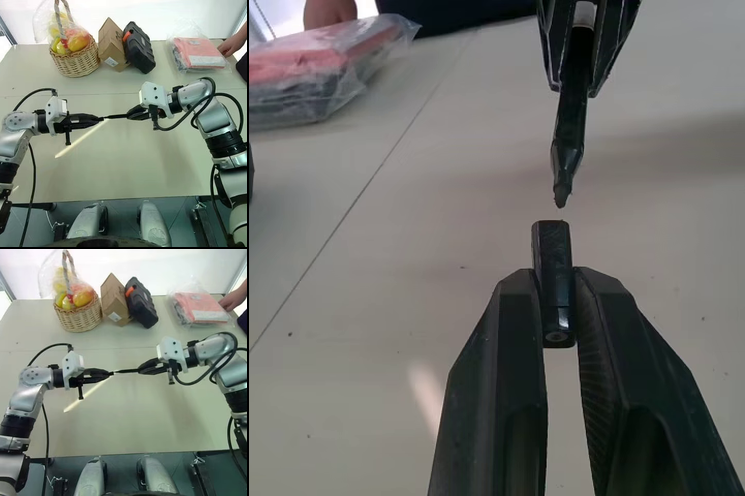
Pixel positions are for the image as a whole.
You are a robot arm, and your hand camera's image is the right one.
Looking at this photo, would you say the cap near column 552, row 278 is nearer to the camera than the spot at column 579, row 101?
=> yes
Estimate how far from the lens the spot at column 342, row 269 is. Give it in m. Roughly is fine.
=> 0.28 metres
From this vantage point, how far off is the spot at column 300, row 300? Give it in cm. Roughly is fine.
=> 27 centimetres
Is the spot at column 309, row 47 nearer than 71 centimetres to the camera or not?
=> yes
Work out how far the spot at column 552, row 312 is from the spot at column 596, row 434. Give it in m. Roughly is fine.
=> 0.03 metres
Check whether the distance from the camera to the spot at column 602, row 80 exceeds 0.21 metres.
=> no
